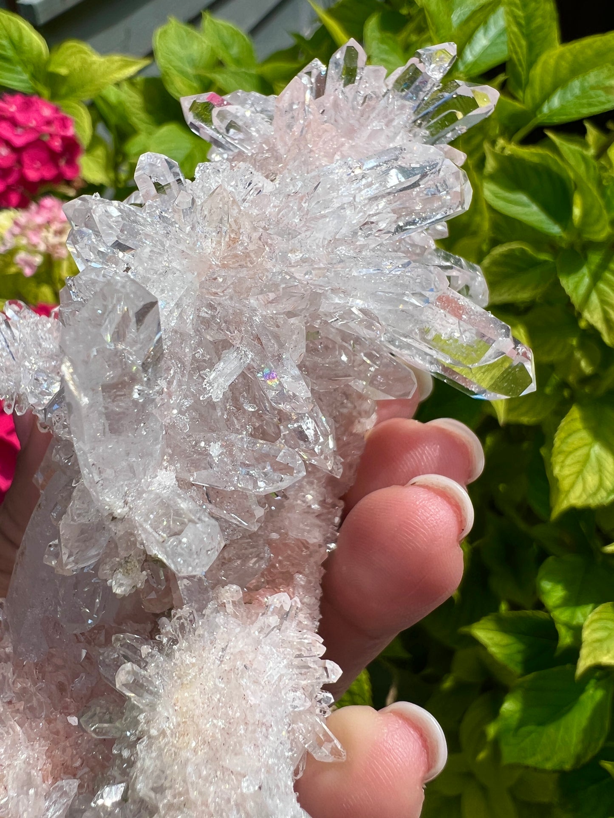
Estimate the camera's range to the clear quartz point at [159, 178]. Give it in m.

around 0.145 meters

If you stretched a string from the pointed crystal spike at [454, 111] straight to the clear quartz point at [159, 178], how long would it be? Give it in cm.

around 4.5 centimeters

